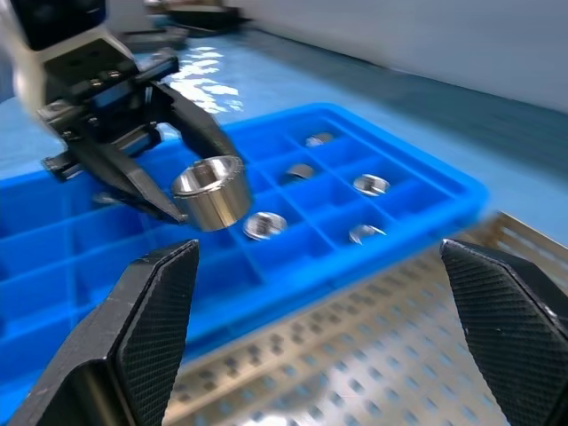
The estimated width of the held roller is 3.2cm.
